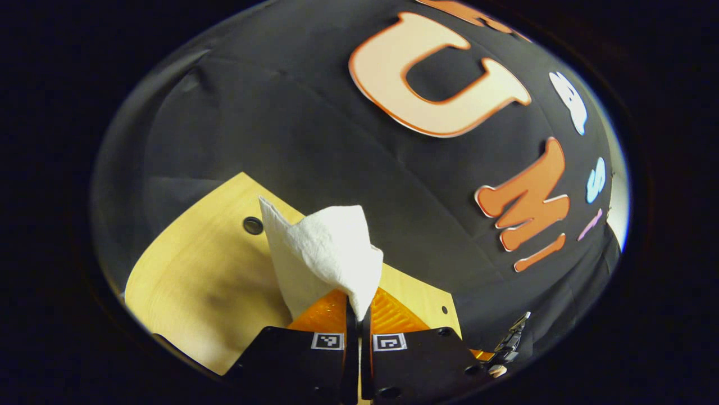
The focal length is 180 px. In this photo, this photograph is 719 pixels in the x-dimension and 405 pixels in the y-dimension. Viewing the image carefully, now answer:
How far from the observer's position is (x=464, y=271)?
54.6cm

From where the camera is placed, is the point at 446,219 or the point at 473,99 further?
the point at 446,219

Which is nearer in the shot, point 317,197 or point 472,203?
point 472,203

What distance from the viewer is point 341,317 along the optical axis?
0.09 m

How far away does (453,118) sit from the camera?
231mm

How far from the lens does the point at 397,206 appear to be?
0.41 m

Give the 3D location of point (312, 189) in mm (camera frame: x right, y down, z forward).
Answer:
(-116, -43, 430)

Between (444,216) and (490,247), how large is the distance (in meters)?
0.23

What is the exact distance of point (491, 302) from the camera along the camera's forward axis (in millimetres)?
605

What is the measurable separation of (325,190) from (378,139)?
0.19m

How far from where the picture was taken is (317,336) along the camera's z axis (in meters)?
0.06

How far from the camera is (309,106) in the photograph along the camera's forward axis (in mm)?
292

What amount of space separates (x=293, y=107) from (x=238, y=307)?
0.45 metres

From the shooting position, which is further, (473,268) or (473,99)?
(473,268)

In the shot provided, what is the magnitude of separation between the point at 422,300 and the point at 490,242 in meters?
0.38

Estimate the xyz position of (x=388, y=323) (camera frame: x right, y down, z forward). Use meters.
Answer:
(0.017, 0.076, 0.081)

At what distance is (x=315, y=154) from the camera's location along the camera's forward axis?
36.4 cm
